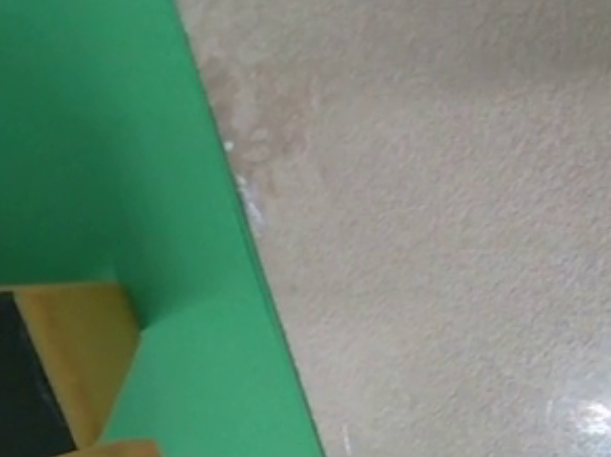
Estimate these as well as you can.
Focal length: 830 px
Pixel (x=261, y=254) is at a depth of 16.5 cm.
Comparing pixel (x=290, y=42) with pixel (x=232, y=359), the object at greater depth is pixel (x=232, y=359).
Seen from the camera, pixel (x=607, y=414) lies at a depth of 11.9 cm.
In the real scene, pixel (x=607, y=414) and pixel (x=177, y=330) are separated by 10.8 cm, point to point.
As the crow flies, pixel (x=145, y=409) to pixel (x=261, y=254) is 7.8 cm.
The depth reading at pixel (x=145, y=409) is 22.3 cm.
